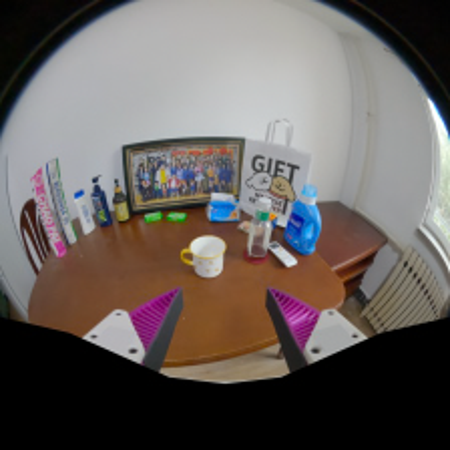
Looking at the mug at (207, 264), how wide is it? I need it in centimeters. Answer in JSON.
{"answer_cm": 12.3}
